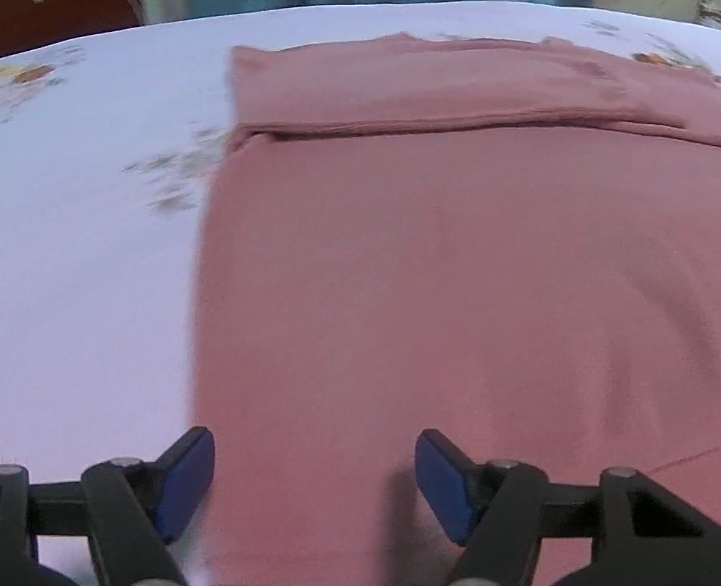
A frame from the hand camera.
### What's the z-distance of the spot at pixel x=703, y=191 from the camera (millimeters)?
323

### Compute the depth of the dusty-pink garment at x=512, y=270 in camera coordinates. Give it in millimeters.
258

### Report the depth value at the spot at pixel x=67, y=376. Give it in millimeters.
218

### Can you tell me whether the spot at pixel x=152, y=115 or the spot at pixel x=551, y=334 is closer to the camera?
spot at pixel x=551, y=334

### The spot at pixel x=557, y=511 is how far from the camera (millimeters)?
94

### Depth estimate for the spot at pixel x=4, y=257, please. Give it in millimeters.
281

